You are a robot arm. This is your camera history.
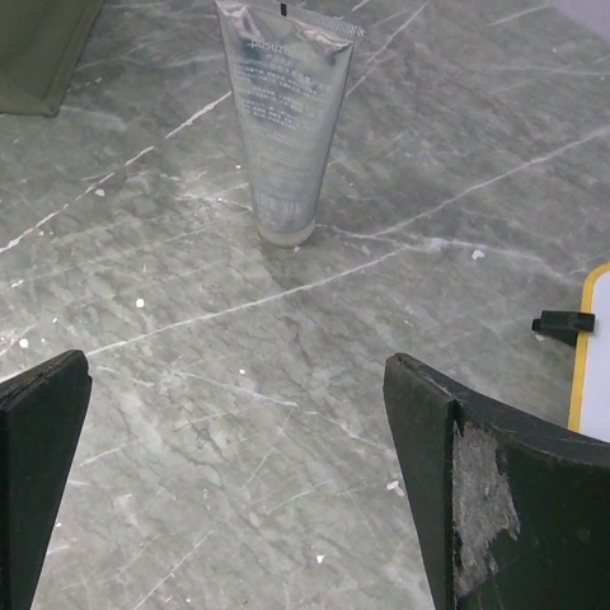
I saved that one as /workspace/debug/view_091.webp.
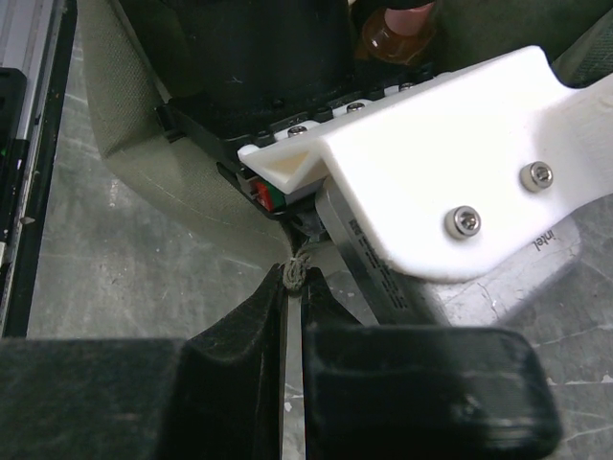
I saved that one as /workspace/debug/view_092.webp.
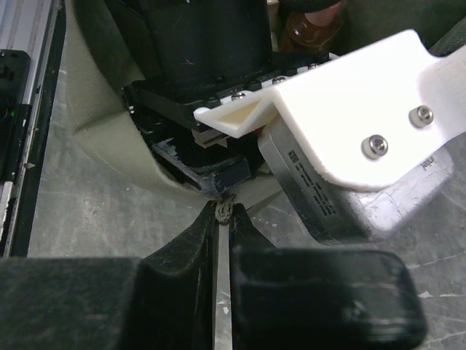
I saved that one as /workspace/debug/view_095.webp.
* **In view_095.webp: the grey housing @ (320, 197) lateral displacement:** right 28 millimetres
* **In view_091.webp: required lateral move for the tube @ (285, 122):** right
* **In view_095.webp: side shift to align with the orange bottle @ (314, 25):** right 79 millimetres
